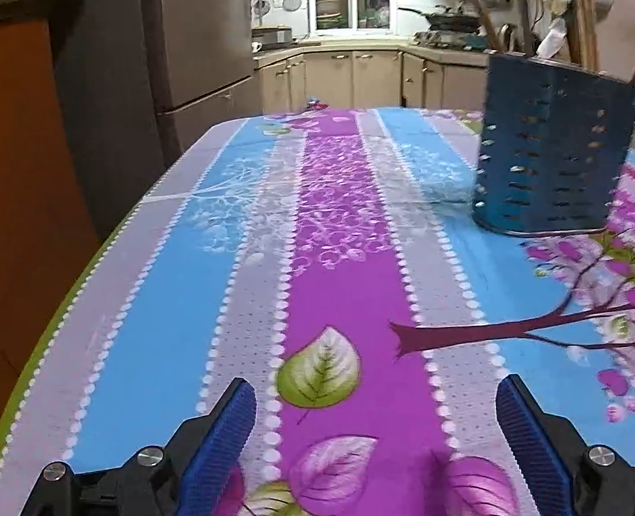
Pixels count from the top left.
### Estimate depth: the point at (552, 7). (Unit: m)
About 1.092 meters

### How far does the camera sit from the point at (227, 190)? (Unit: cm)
About 37.6 centimeters

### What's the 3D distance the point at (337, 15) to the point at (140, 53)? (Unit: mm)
About 3001 millimeters

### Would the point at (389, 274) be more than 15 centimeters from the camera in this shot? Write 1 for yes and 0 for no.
1

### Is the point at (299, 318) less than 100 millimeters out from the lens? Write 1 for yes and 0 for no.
0

